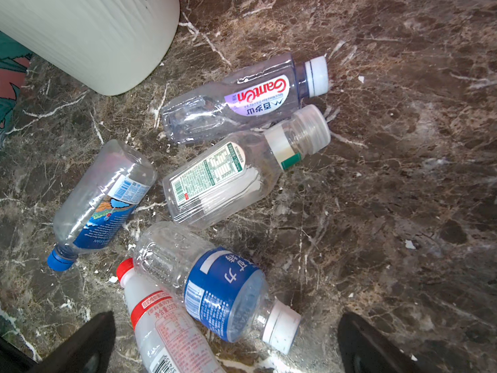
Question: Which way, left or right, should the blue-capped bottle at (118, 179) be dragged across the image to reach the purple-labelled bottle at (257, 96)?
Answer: Right.

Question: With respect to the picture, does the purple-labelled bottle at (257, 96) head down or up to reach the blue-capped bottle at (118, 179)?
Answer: Down.

